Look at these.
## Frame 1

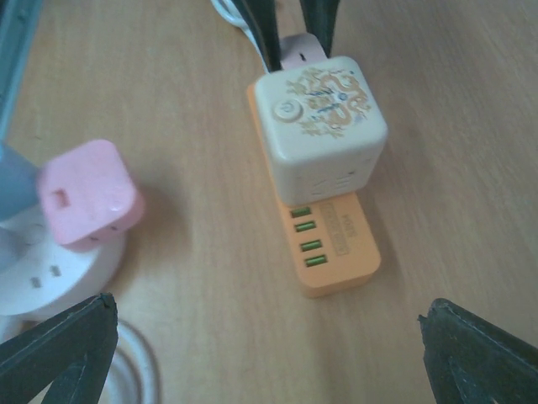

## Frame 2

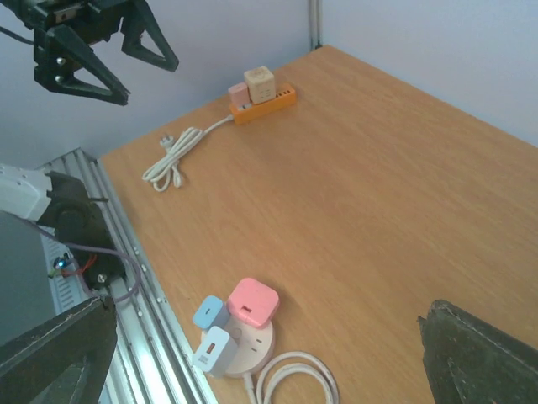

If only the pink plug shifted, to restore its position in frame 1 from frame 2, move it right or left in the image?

left

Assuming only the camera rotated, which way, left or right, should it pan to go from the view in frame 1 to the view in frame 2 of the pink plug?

left

